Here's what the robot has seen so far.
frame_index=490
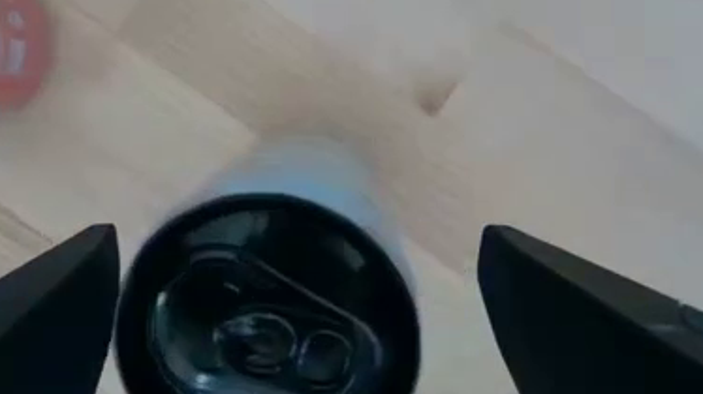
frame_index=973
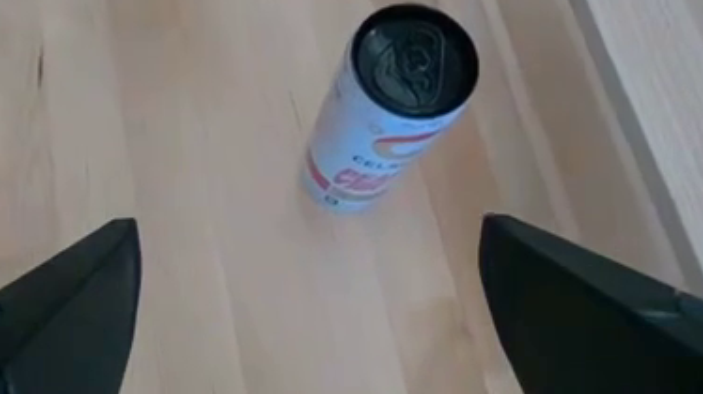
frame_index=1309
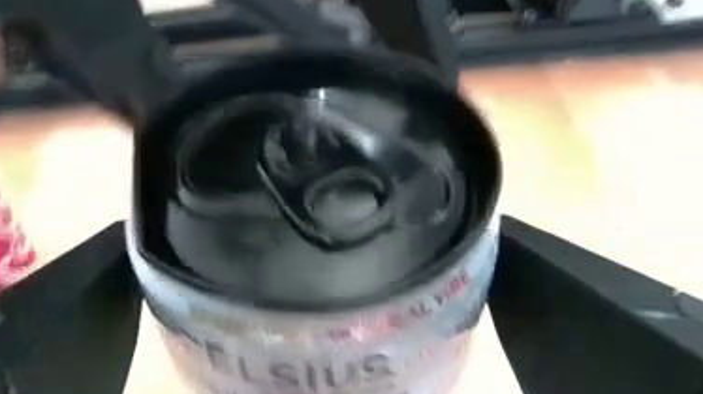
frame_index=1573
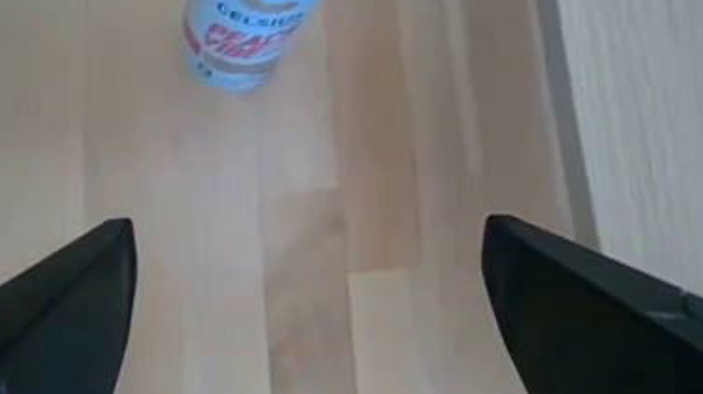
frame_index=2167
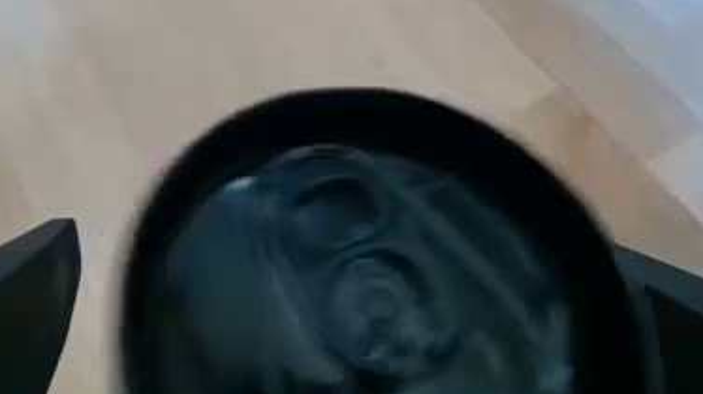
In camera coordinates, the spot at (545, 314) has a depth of 97 millimetres.
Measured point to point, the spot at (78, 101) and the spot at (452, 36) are 179 millimetres apart.
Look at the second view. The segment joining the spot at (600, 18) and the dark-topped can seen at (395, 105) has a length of 117 millimetres.
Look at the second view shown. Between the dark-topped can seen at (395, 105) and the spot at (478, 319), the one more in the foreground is the dark-topped can seen at (395, 105).
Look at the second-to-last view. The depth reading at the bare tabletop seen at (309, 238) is 344 millimetres.
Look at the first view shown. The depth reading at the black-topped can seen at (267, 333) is 108 millimetres.
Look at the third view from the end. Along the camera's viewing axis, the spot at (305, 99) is 105 millimetres out.
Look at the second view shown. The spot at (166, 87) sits 395 millimetres from the camera.
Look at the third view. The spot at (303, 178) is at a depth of 96 millimetres.
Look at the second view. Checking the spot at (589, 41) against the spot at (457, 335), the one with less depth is the spot at (589, 41).
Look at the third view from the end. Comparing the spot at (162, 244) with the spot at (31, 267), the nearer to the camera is the spot at (162, 244).
